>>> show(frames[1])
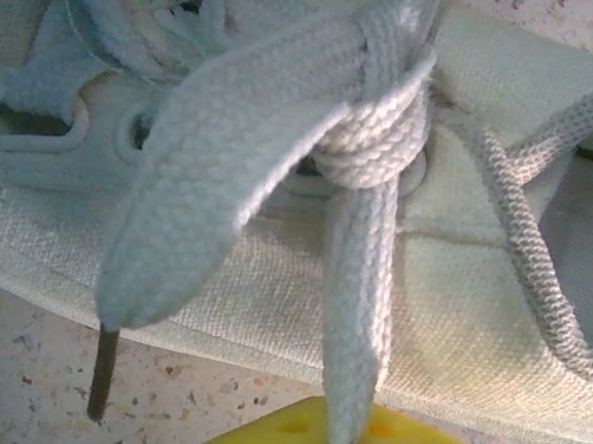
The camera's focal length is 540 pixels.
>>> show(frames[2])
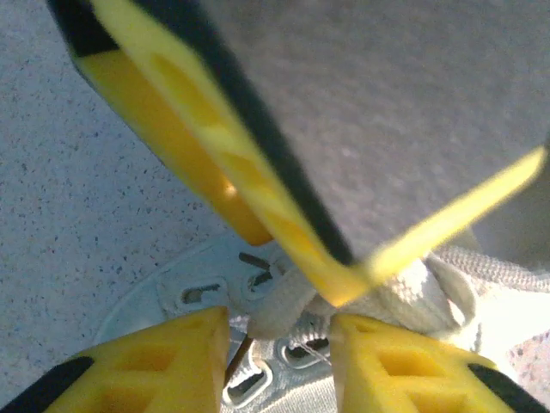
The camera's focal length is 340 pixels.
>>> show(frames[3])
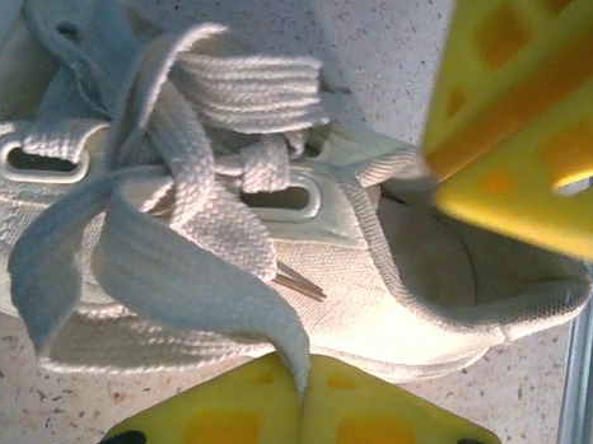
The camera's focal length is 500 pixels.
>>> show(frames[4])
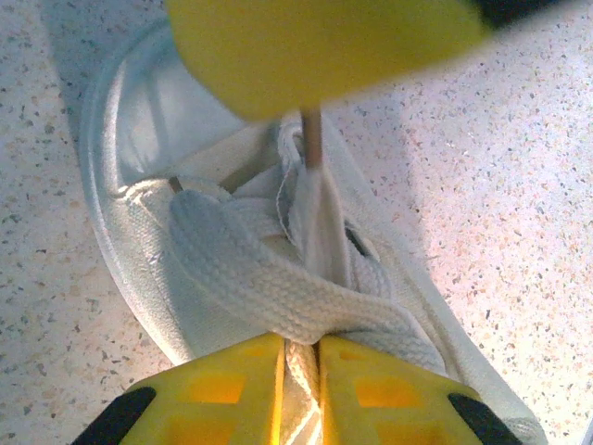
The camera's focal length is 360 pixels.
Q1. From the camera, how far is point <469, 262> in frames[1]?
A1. 7.1 centimeters.

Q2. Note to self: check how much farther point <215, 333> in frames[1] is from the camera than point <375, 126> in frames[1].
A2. 3.7 centimeters.

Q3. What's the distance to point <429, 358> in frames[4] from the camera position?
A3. 9.0 centimeters.

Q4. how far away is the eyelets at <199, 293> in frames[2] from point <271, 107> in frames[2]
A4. 11.7 centimeters.

